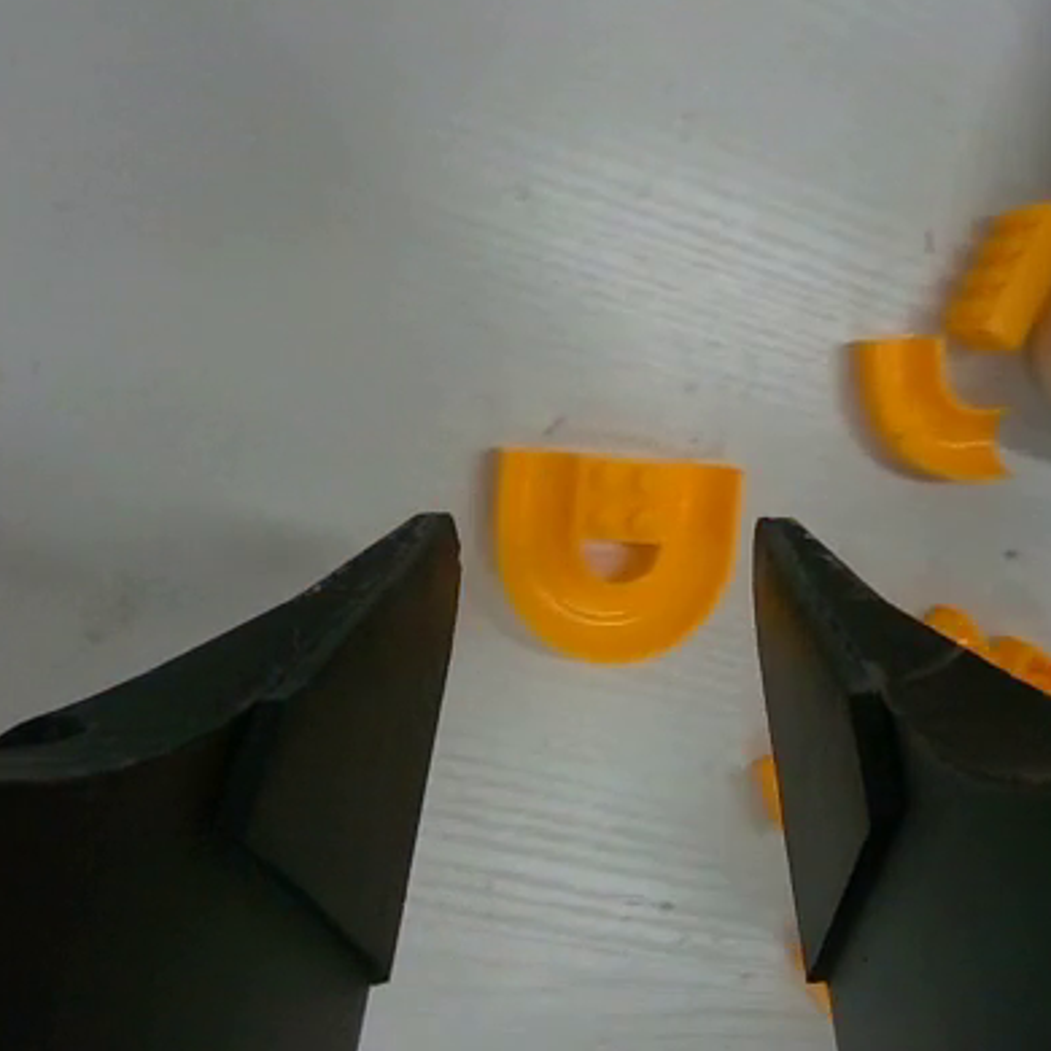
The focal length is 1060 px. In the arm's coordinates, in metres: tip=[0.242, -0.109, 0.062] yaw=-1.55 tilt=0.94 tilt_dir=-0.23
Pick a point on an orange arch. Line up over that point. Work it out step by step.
Orange arch: at (618, 532)
Spot straight below the gripper: (549, 514)
Offset right in the image ≈ 0.013 m
Offset up in the image ≈ -0.003 m
Image right, in the arm's axes = (cos(yaw), sin(yaw)) = (cos(-1.55), sin(-1.55)) = (0.021, -1.000)
Image up, in the arm's axes = (-sin(yaw), cos(yaw)) = (1.000, 0.021)
Move = offset right × image right + offset up × image up = 0.013 × (0.021, -1.000) + (-0.003) × (1.000, 0.021) = (-0.003, -0.013) m
Target = tip + move = (0.242, -0.109) + (-0.003, -0.013) = (0.239, -0.122) m
Distance to move = √((-0.003)² + (-0.013)²) = 0.013 m
Lined up already (within 0.02 m)? 0.013 < 0.02, so yes
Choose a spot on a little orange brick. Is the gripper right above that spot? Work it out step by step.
Little orange brick: at (1011, 276)
Spot straight below the gripper: (549, 514)
Offset right in the image ≈ 0.097 m
Offset up in the image ≈ 0.047 m
Image right, in the arm's axes = (cos(yaw), sin(yaw)) = (cos(-1.55), sin(-1.55)) = (0.021, -1.000)
Image up, in the arm's axes = (-sin(yaw), cos(yaw)) = (1.000, 0.021)
Move = offset right × image right + offset up × image up = 0.097 × (0.021, -1.000) + 0.047 × (1.000, 0.021) = (0.049, -0.096) m
Target = tip + move = (0.242, -0.109) + (0.049, -0.096) = (0.291, -0.205) m
Distance to move = √(0.049² + (-0.096)²) = 0.108 m
Lined up (within 0.02 m)? 0.108 ≥ 0.02, so no
